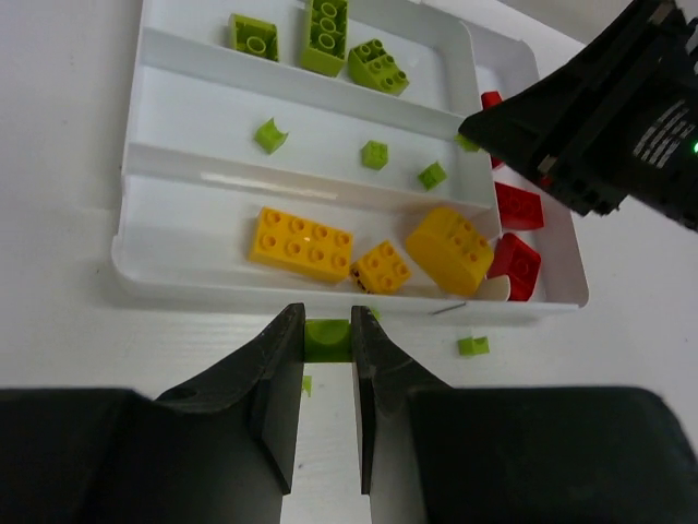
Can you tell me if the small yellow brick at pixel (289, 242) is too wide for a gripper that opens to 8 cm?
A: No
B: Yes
A
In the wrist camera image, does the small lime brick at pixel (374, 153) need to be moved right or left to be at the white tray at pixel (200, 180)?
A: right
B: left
B
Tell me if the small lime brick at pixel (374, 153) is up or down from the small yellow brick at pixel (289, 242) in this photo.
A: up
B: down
A
